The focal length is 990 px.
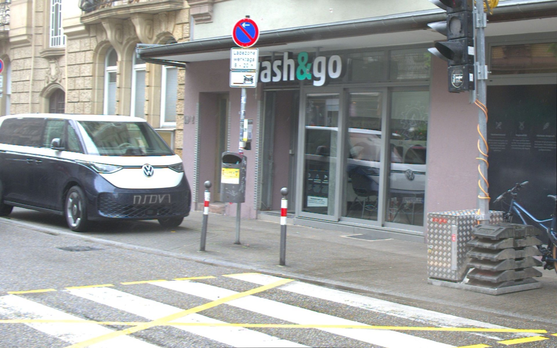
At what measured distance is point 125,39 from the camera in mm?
22879

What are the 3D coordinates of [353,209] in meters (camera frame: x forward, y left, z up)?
(16.83, -1.30, -0.66)

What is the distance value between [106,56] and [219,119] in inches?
212

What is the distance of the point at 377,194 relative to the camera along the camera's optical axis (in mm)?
18706

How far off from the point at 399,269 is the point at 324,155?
7.60 metres

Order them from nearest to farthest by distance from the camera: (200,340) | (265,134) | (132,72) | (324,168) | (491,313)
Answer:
(200,340), (491,313), (265,134), (324,168), (132,72)

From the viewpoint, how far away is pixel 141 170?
15779mm

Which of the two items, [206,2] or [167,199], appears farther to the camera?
[206,2]

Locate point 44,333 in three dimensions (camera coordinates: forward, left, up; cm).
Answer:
(794, 185, -130)

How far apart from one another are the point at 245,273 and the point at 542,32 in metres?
4.86

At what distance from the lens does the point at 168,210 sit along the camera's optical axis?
52.8 feet

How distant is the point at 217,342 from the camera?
7.78m

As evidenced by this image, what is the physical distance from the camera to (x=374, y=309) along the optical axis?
9.43m

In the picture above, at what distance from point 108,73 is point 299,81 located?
9.05m

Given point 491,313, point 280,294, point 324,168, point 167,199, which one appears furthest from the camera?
point 324,168

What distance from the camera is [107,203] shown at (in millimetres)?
15549

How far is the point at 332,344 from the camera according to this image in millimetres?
7782

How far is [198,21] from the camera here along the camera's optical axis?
20.6 metres

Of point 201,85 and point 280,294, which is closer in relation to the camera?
point 280,294

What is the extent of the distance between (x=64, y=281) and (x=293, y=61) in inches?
278

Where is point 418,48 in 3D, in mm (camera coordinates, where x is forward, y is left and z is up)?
(15015, -2139, 1829)

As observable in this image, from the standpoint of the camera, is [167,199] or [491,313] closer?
[491,313]

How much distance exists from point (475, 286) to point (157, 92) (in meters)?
12.8
